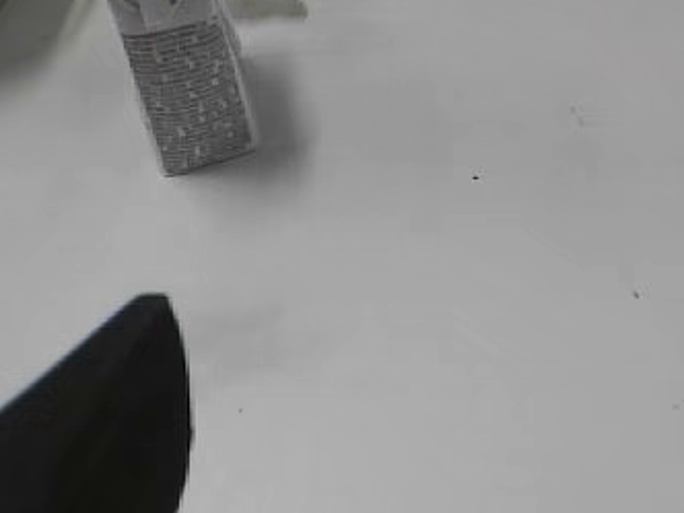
Which object, pixel x=291, y=396 or pixel x=1, y=489, has more distance to the camera?
Answer: It would be pixel x=291, y=396.
Which object, pixel x=382, y=244 or pixel x=46, y=505, has more distance to the camera?
Answer: It would be pixel x=382, y=244.
Which object, pixel x=392, y=312 or pixel x=118, y=62, has more distance to the camera?
Answer: It would be pixel x=118, y=62.
Find the depth of pixel x=565, y=254.
Answer: That's 0.372 meters.
